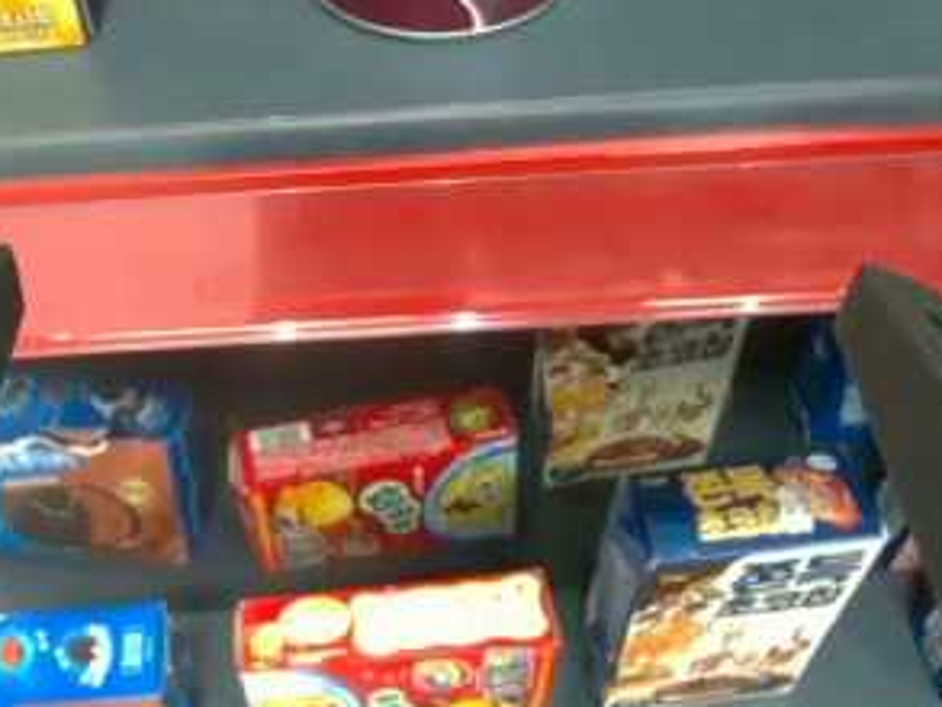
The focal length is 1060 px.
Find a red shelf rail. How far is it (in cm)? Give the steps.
Position in the image: (679, 226)
Edges: (342, 162), (352, 335)
Span in the image = √((352 − 342)² + (335 − 162)²) = 173 px
True span ≈ 3.9 cm
Depth = focal length × true span ÷ span in the image = 1060 × 3.9 ÷ 173 = 23.9 cm
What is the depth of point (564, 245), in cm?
23.0
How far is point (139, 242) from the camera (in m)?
0.229
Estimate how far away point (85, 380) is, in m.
0.572
